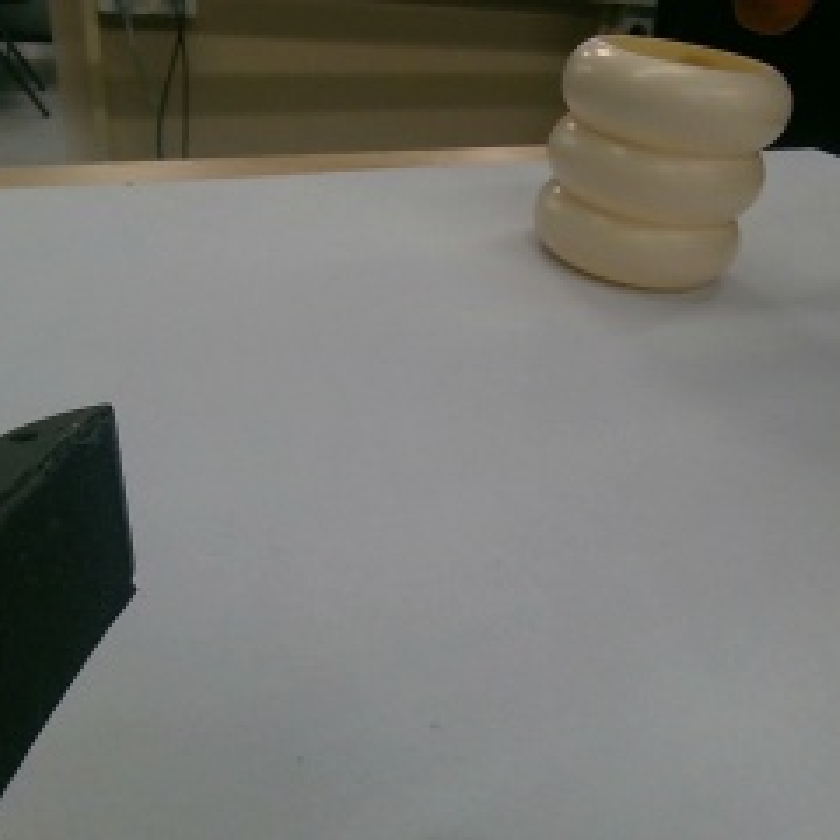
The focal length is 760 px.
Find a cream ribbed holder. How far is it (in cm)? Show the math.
Pixel: (680, 106)
Endpoints: (549, 141), (762, 186)
Apparent size = sqrt((762 - 549)^2 + (186 - 141)^2) = 218 px
Actual size: about 10.0 cm
Depth = focal length * actual size / apparent size = 760 * 10.0 / 218 = 34.9 cm
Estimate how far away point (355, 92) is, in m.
1.570
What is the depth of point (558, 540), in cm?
21.6
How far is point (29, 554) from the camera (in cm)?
7.1
